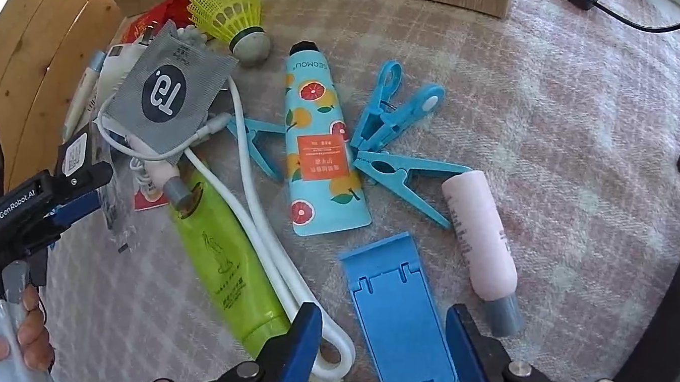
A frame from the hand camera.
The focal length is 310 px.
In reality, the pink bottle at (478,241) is 0.02 m wide.
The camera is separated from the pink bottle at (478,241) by 0.12 m.
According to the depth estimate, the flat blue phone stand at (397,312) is 0.14 m from the camera.
